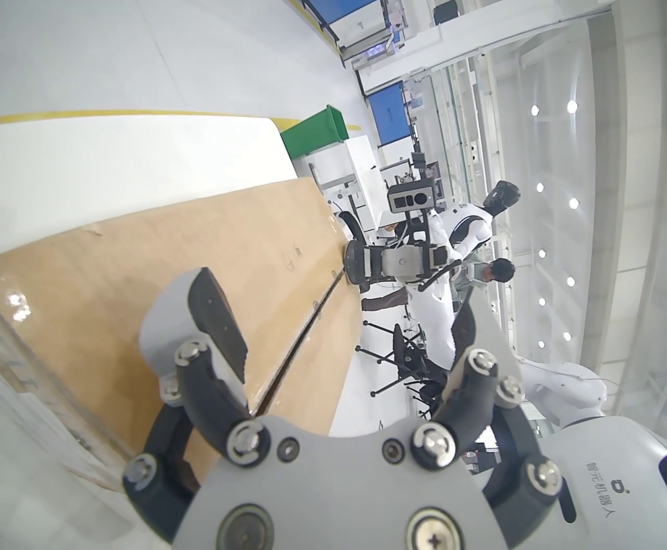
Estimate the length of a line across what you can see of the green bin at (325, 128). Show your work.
Physical size ~ 22.0 cm
Edge pixels: (309, 118), (319, 148)
Size in the image = sqrt((319 - 309)**2 + (148 - 118)**2) = 32 px
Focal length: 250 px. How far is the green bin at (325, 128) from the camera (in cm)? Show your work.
Distance from the camera = focal length * physical size / size in the image = 250 * 22.0 / 32 = 171.9 cm
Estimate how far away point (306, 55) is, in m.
2.848
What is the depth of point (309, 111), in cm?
262.7
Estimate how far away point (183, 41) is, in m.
1.203
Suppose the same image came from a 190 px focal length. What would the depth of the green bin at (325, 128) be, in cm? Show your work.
Distance from the camera = focal length * physical size / size in the image = 190 * 22.0 / 32 = 130.6 cm
